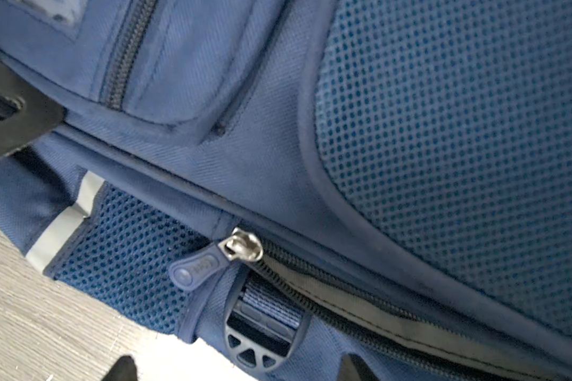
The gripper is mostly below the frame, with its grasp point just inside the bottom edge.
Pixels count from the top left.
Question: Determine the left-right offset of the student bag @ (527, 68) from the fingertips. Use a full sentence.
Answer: Compared with the fingertips, the student bag @ (527, 68) sits off to the side by 0.076 m to the right.

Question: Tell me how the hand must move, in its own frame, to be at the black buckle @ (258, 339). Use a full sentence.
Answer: The fingertips will meet the black buckle @ (258, 339) after a gripper-frame move of 0.008 m to the right, 0.031 m down and 0.034 m forward.

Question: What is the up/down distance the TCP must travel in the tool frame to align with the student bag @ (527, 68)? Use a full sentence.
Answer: In the gripper's frame, the student bag @ (527, 68) sits relative to its pointing line, up or down, at 0.067 m up.

